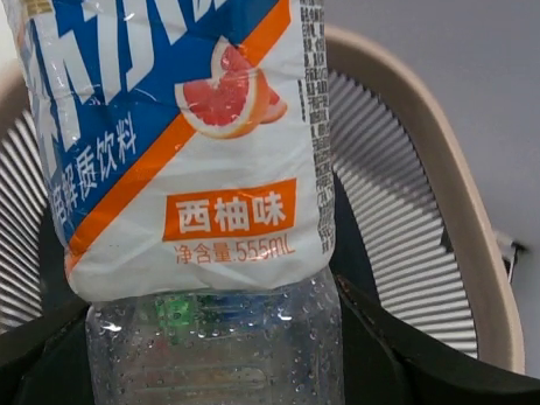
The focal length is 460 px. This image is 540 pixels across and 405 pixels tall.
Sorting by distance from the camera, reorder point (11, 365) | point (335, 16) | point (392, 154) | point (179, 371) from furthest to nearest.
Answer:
point (335, 16) → point (392, 154) → point (179, 371) → point (11, 365)

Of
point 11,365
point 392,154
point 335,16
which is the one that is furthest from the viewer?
point 335,16

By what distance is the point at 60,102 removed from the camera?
0.255ft

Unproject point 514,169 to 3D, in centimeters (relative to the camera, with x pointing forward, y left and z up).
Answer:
(55.5, -29.0, 3.8)

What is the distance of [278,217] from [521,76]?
1.472ft

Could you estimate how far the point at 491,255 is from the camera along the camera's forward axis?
0.25 metres

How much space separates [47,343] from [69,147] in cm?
3.8

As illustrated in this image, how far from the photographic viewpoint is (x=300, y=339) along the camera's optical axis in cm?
9.6

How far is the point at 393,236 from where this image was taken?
331mm

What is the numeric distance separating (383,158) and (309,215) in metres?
0.25

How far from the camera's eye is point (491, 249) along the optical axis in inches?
9.95

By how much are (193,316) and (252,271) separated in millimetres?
17

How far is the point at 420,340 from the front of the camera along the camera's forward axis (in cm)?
9.2

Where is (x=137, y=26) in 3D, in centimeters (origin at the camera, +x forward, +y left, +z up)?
(7.6, 2.2, 2.9)

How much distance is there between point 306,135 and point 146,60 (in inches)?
1.21

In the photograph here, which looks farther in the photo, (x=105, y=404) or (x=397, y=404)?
(x=105, y=404)

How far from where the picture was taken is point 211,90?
78 millimetres

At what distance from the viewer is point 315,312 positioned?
0.320 feet

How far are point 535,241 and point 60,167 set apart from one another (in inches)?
28.12

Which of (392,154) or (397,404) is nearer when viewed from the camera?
(397,404)

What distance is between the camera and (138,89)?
0.253ft

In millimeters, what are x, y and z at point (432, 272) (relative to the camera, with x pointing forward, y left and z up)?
(296, -104, -45)

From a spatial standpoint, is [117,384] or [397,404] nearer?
[397,404]
